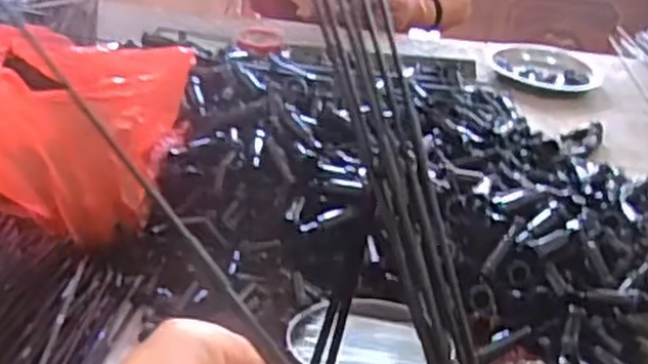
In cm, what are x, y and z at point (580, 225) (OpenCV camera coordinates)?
(25.0, 4.2, 75.9)

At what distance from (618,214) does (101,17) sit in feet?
2.893

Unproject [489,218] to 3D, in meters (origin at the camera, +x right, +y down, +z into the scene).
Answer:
(0.159, 0.036, 0.748)

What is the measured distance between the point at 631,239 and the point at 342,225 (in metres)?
0.292

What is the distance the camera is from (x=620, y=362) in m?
0.656

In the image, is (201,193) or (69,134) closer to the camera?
(69,134)

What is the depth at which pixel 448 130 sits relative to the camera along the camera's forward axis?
90.4cm

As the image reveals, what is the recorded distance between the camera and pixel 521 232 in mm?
742

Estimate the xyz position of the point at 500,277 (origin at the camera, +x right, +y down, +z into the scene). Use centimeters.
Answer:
(16.1, 8.7, 71.0)

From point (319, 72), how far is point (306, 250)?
0.958 ft

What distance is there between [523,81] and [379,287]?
70.7 centimetres

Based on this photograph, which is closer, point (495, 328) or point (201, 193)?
point (495, 328)

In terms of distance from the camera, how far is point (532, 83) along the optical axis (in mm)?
1296

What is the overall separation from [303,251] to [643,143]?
63.6 cm

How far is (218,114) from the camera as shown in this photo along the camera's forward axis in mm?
851

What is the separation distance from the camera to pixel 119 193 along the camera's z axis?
0.724 meters

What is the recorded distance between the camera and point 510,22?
2.143 metres

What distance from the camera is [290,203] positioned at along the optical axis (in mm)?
759

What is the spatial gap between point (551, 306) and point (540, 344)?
0.039 meters

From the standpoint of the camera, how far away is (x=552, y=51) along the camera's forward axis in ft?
4.367
